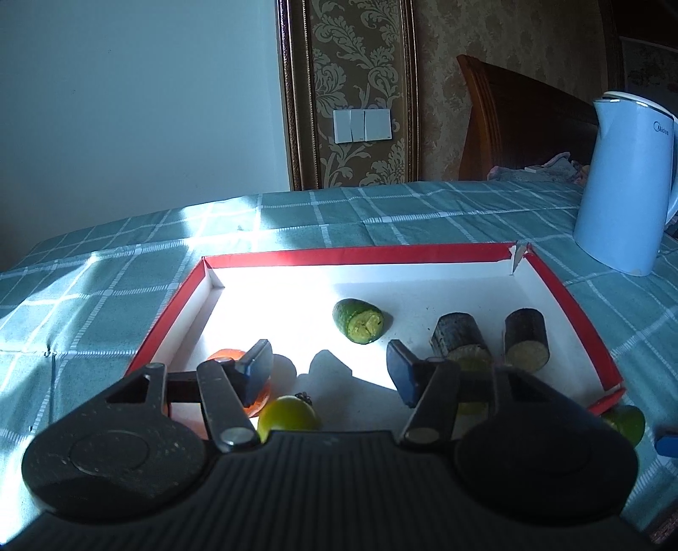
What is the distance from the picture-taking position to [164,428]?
55mm

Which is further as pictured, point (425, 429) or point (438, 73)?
point (438, 73)

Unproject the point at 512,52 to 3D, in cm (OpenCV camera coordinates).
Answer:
(76.5, -90.7, 93.3)

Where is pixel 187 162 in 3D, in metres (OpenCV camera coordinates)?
(-0.353, -0.261, 0.693)

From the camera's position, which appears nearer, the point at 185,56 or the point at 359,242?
the point at 359,242

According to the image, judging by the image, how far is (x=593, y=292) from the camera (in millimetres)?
251

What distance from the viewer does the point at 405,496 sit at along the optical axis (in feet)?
0.14

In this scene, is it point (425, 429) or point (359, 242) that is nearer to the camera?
point (425, 429)

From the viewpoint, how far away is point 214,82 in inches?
24.54

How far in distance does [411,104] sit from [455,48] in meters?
0.35

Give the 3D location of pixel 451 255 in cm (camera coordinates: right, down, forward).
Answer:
(11.3, -1.2, 28.0)

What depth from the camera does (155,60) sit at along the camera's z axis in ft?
1.78

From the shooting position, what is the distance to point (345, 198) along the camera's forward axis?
522mm

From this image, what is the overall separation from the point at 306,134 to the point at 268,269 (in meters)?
0.54

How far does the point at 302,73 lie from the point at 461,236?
0.55 m

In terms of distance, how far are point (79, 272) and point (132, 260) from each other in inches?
3.81

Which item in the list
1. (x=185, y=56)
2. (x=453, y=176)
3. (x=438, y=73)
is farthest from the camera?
(x=453, y=176)

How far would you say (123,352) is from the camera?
0.22 m

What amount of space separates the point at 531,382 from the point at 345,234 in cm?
33.0

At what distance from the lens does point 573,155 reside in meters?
1.17

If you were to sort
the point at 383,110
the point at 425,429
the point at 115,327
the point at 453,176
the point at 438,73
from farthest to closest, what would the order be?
the point at 453,176, the point at 438,73, the point at 383,110, the point at 115,327, the point at 425,429

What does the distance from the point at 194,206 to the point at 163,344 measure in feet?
1.25

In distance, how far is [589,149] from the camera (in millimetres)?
1277
